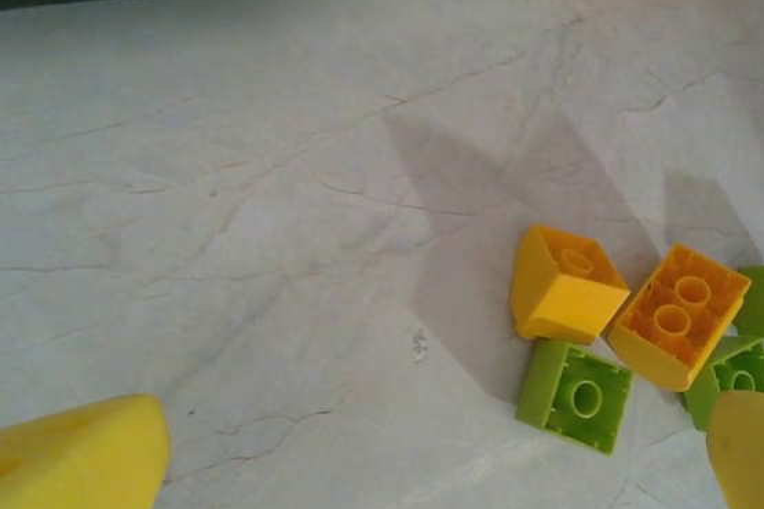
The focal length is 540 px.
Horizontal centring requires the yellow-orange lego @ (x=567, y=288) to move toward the left.
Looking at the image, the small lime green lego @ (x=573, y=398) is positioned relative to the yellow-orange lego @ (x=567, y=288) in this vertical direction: down.
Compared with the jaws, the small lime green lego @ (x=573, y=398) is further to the right in the image.
